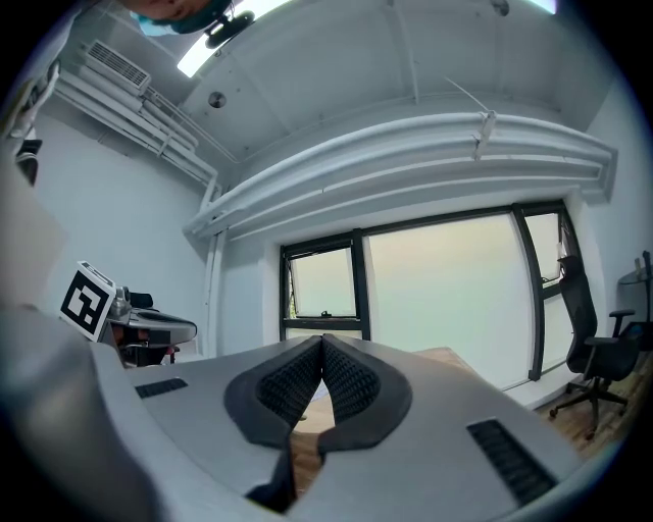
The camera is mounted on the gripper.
Can you see whether the spot at [313, 268] or the spot at [435, 318] is farther from the camera? Answer in a sentence.

Between the spot at [435, 318] and the spot at [313, 268], the one that lies farther from the camera is the spot at [313, 268].

Can you tell me whether the spot at [274, 201] or the spot at [319, 121] is closer to the camera? Answer in a sentence.

Looking at the spot at [274, 201] and the spot at [319, 121], the camera sits closer to the spot at [274, 201].

depth of the spot at [295, 313]
Answer in a sentence.

The camera is separated from the spot at [295, 313] by 180 cm.

